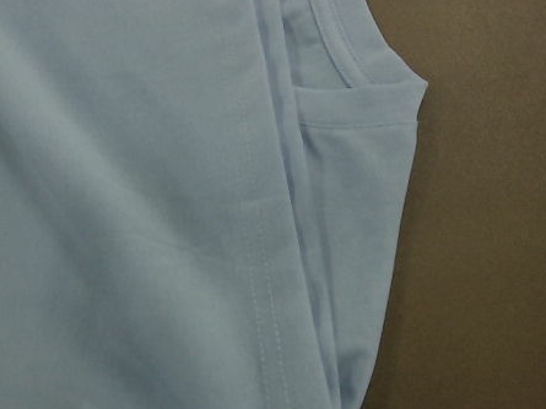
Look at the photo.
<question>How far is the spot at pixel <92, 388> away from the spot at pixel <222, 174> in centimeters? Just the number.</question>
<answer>9.5</answer>
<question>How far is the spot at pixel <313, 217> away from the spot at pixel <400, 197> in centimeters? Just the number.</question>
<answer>3.4</answer>
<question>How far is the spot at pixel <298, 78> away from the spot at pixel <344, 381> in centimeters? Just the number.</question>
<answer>12.6</answer>
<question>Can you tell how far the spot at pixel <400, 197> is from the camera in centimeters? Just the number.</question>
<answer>21.8</answer>
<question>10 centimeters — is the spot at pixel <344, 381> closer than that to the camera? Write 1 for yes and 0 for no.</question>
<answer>0</answer>
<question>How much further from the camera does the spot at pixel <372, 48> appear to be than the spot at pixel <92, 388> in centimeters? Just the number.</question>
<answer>3.9</answer>
